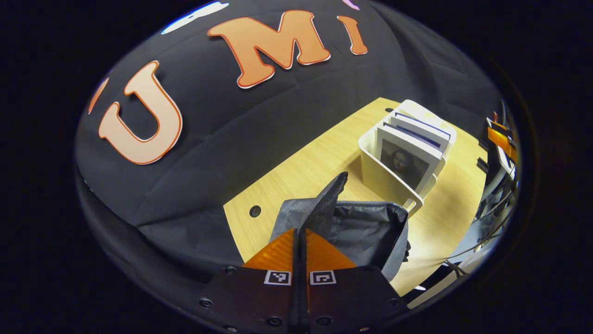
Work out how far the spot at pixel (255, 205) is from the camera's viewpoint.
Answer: Approximately 575 mm.
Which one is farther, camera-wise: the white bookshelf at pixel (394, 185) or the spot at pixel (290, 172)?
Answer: The spot at pixel (290, 172) is farther.
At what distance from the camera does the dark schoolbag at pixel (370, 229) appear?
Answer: Around 341 mm.
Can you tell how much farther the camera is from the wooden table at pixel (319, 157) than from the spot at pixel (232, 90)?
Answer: The wooden table at pixel (319, 157) is farther by 294 mm.
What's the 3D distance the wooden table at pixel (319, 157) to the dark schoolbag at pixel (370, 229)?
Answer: Straight line: 392 mm.
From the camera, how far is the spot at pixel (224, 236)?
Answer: Somewhere near 619 mm.
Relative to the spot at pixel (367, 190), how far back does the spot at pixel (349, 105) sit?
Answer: About 230 mm.
